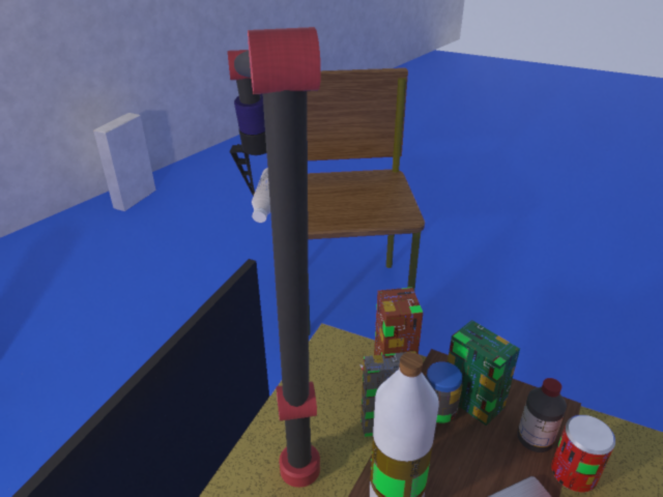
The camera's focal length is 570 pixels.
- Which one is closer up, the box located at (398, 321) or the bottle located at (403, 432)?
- The bottle
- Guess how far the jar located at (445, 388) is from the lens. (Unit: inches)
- 38.8 inches
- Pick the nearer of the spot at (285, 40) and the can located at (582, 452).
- The spot at (285, 40)
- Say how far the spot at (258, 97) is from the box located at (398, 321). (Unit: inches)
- 19.6 inches
